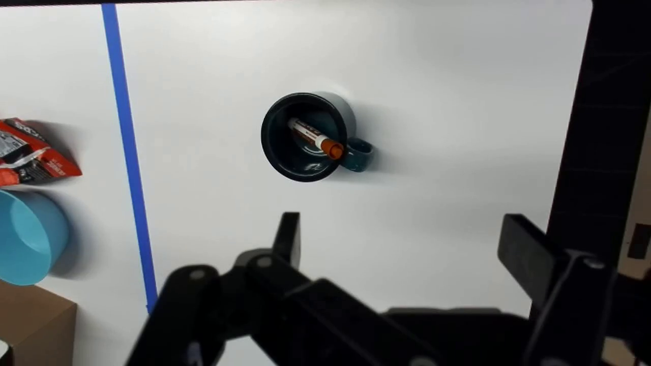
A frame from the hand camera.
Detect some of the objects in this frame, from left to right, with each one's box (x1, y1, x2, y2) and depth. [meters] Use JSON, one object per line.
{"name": "light blue cup", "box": [0, 190, 69, 285], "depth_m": 0.678}
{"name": "brown cardboard box", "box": [0, 281, 77, 366], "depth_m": 0.665}
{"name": "red snack bag", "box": [0, 118, 81, 186], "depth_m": 0.567}
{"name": "dark teal mug", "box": [261, 92, 374, 182], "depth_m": 0.463}
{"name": "orange marker", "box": [288, 117, 344, 160], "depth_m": 0.402}

